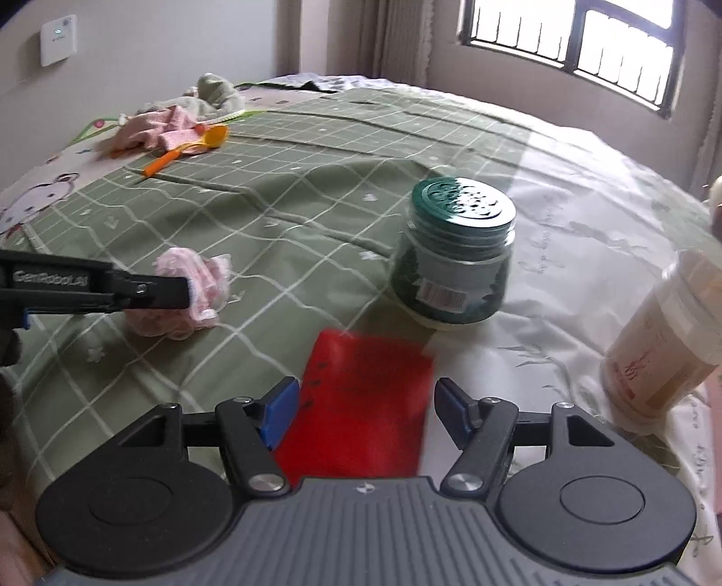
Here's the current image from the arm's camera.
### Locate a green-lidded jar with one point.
[456, 266]

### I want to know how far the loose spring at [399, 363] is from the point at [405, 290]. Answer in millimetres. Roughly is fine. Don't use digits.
not visible

